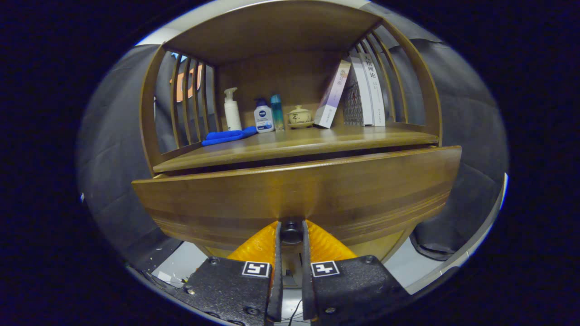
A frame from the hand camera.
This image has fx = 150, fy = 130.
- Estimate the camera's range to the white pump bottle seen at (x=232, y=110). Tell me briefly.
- Estimated at 41.7 cm.
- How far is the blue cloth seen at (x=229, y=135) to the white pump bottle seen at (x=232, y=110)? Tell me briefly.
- Just about 12.1 cm.
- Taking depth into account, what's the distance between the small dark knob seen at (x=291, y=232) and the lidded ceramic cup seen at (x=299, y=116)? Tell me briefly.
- Best guess: 38.8 cm.
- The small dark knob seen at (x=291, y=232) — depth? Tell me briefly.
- About 12.1 cm.
